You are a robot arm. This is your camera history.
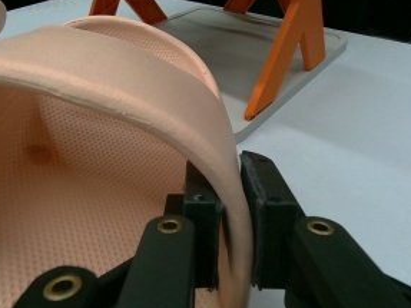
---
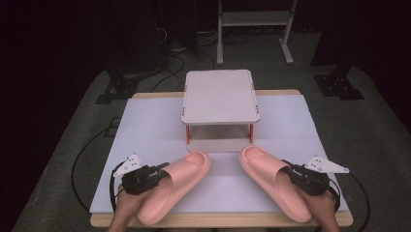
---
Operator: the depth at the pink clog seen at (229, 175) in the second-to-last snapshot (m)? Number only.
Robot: 0.081
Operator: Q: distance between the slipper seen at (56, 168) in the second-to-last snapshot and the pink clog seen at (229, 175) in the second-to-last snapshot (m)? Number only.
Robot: 0.121
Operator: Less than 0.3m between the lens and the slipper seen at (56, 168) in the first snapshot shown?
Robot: Yep
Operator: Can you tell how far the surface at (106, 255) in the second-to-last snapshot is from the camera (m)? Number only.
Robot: 0.143
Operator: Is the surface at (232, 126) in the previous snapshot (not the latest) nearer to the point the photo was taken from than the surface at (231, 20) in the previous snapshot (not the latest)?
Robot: Yep
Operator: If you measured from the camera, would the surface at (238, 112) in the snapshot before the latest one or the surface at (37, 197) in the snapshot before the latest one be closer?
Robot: surface at (37, 197) in the snapshot before the latest one
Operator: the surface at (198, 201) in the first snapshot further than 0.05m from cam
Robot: Yep
